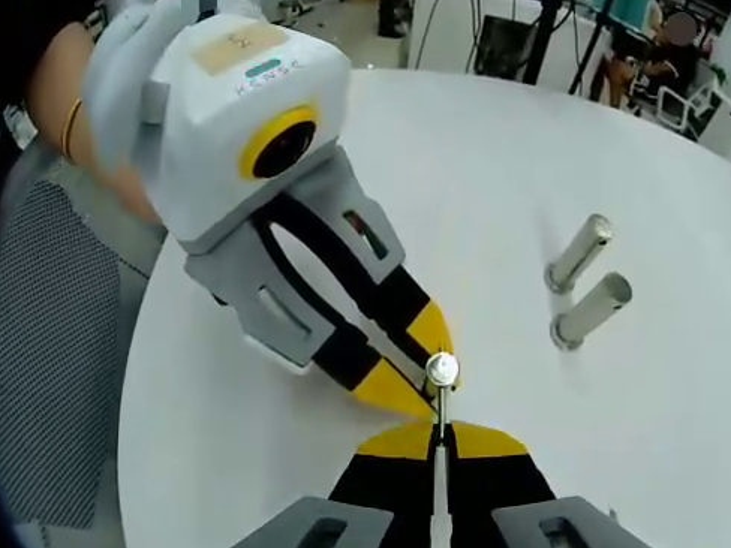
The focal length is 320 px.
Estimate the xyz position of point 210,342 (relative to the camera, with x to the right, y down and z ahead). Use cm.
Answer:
(-10.6, 4.4, 19.1)

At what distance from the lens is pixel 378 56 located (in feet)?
7.22

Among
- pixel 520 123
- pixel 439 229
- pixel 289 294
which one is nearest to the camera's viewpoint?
pixel 289 294

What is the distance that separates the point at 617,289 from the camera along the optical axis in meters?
0.12

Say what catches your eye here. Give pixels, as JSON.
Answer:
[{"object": "thin cotter pin", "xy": [439, 408]}]

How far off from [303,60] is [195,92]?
0.090 feet

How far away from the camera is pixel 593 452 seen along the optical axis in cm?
13.2

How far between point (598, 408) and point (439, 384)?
13.0cm

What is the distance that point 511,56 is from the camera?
1.59 m

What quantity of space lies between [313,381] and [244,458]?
6.5 cm

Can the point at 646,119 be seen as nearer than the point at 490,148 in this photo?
No

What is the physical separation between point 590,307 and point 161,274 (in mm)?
304

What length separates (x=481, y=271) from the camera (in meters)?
0.21

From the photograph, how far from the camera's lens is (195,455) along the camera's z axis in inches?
5.94

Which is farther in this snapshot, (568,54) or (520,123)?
(568,54)

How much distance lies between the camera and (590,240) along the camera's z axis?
15.1 cm

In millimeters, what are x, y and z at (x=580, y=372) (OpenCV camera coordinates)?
(135, 64, 162)

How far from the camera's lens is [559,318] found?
0.18 metres
